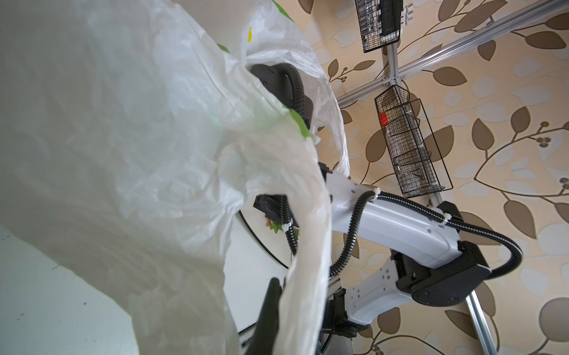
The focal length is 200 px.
Question: What distance is the spot at (84, 324) from the camera at?
Answer: around 0.193 m

Question: Give the depth of the spot at (410, 157) relative to the camera.
Answer: around 0.716 m

Question: Let me know whether the spot at (514, 165) is farther from the camera than 1 m.
Answer: no

Question: Distance of the spot at (403, 332) from camera < 0.3 m?
Answer: no

